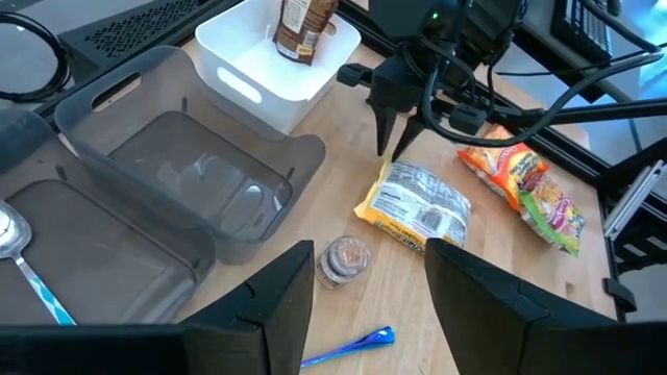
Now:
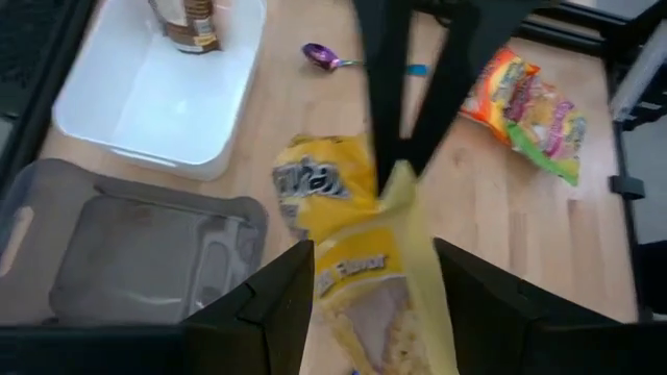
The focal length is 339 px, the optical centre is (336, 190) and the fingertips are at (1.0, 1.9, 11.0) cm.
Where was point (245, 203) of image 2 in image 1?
[307, 143]
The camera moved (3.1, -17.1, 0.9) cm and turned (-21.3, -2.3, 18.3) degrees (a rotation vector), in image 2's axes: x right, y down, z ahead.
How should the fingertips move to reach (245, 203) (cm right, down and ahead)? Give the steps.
In image 1: (307, 143)
Lens distortion: small
Corrected for the turn = (307, 143) rotated by (21.3, 2.3, -18.3) degrees = (281, 15)
Shift in y = 15 - 203 = -188 px
Pixels from centre = 15 - 190 = -175 px
Depth = (focal length * move down - pixels from centre * move ahead) / shift = (339 * (-17.1) - (-175) * 0.9) / (-188) = (-5796.9 - (-157.5)) / (-188) = -5639.4 / (-188) = 30.0 cm
Right of the camera = (x - centre x) * depth / focal length = (245 - 336) * 30.0 / 339 = -8.1 cm
Down from the camera = (y - centre y) * depth / focal length = (203 - 190) * 30.0 / 339 = 1.2 cm
Offset = (right, down, depth) - fingertips = (-8.1, 1.2, 30.0) - (1.0, 1.9, 11.0) = (-9.1, -0.7, 19.0) cm
Would closing now pinch that exact spot? no
